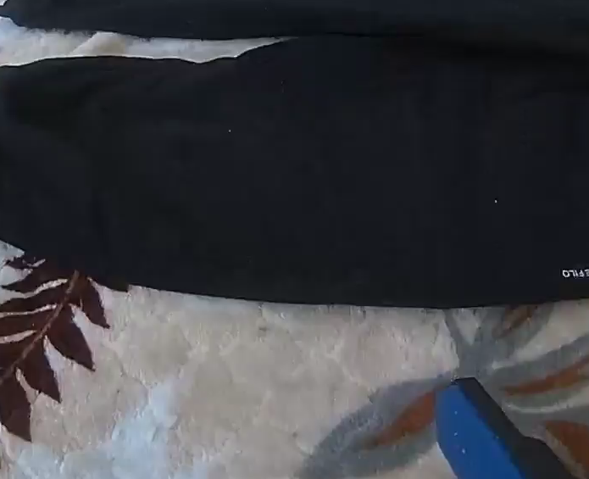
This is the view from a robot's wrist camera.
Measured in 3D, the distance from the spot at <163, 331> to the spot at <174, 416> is four centimetres.
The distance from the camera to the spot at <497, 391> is twenty-one centimetres.
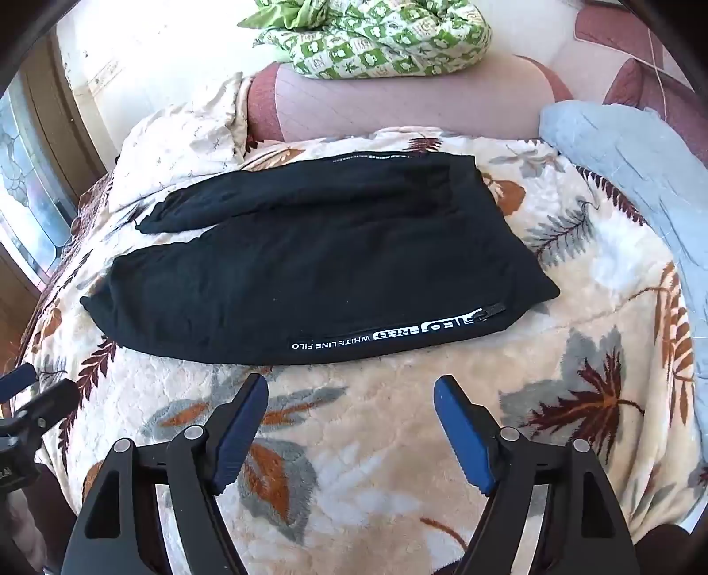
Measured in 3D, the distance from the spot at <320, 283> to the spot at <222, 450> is seventeen centimetres.
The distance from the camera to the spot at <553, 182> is twenty-eight centimetres.
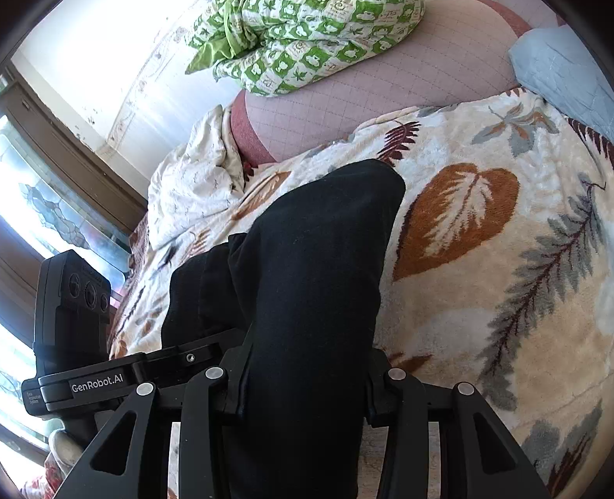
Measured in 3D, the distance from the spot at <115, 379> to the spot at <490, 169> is thirty-five centimetres.
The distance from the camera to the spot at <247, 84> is thirty-eight centimetres.
